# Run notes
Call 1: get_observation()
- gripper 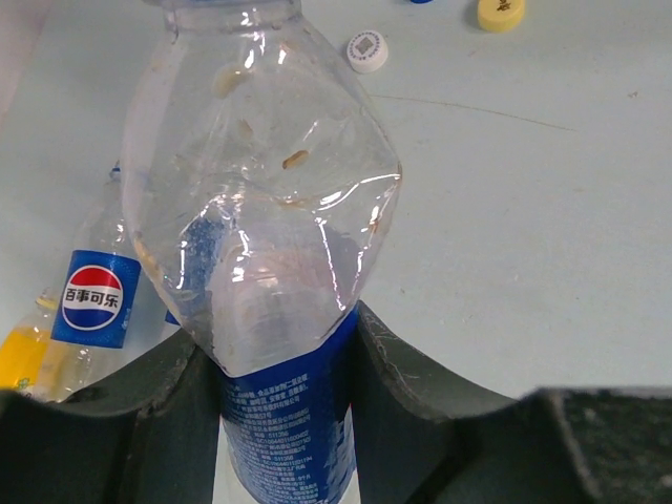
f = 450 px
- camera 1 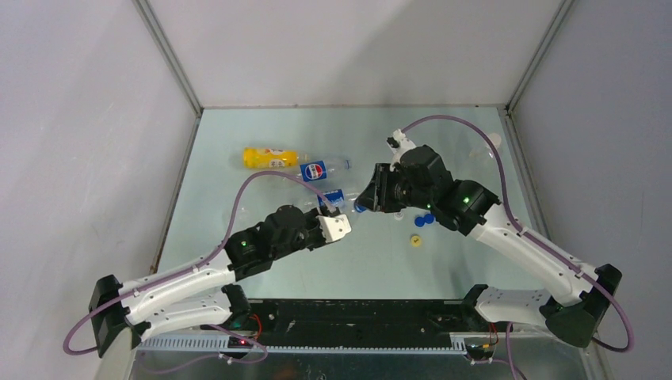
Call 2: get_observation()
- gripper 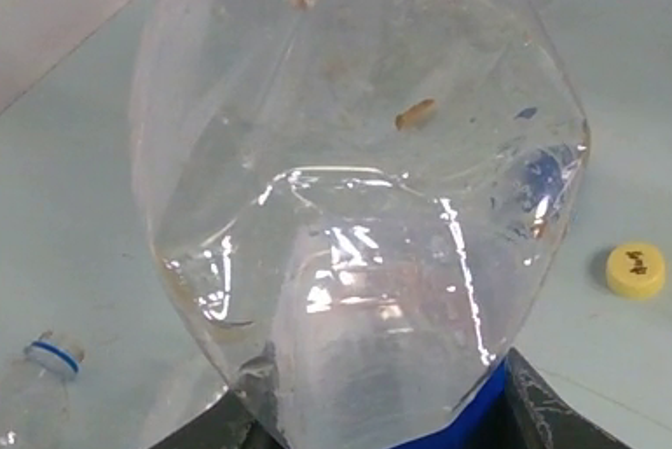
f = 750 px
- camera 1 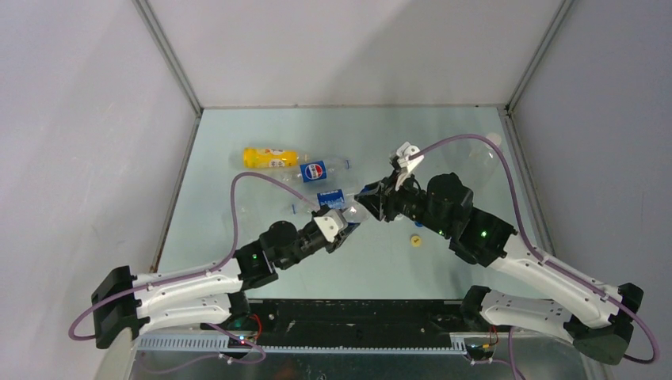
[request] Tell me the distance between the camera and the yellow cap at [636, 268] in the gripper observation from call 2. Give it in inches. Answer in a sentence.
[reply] From where the picture was taken, the yellow cap at [636, 268] in the gripper observation from call 2 is about 15.4 inches away.
